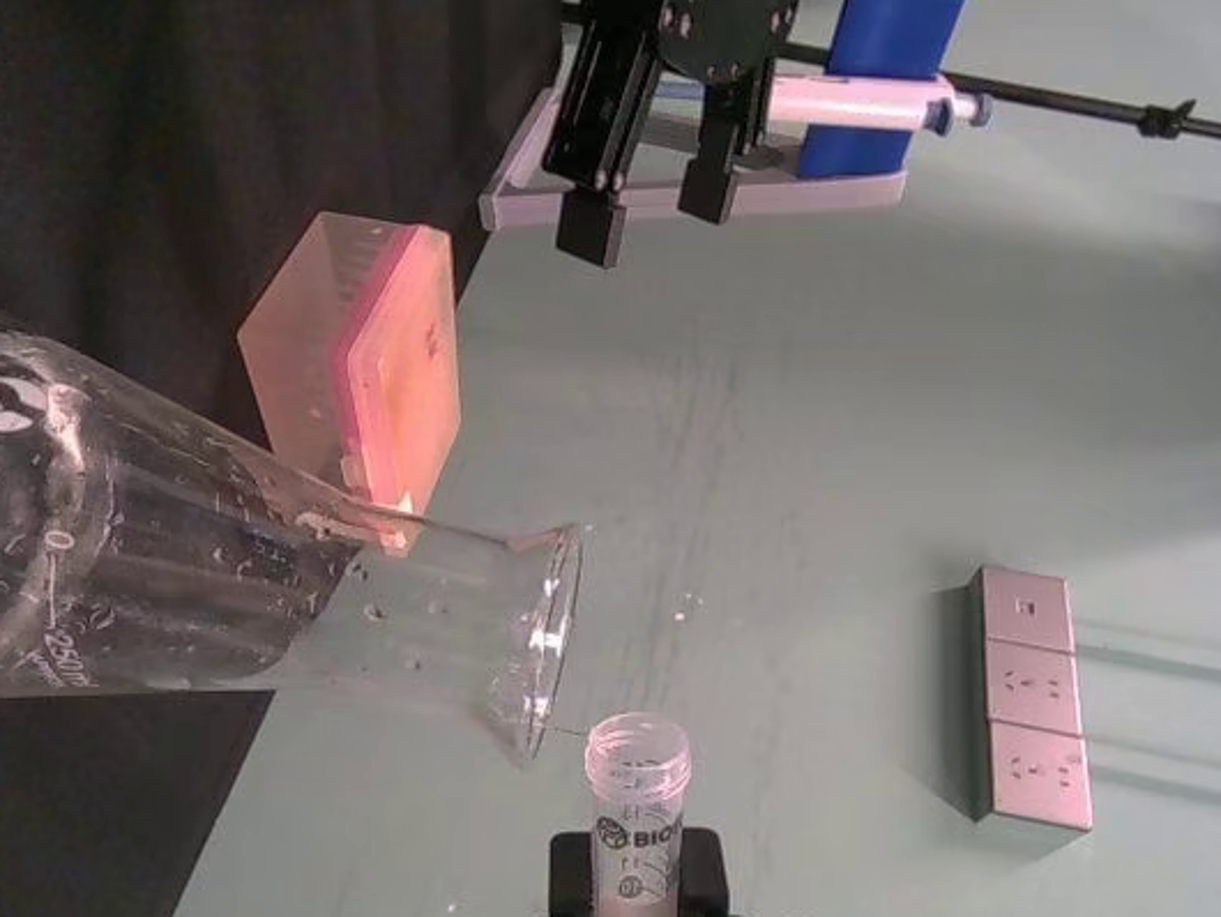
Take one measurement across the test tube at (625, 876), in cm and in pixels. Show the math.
Physical span ≈ 1.4 cm
Edge pixels: (593, 876), (678, 876)
Span in pixels = 678 − 593 = 85 px
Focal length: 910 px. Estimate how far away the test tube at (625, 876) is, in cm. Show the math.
Depth = focal length × physical span ÷ span in pixels = 910 × 1.4 ÷ 85 = 15.0 cm
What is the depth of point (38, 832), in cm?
27.4
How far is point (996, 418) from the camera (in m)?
1.039
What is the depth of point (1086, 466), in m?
1.010
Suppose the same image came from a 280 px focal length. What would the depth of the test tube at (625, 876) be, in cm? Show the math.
Depth = focal length × physical span ÷ span in pixels = 280 × 1.4 ÷ 85 = 4.6 cm
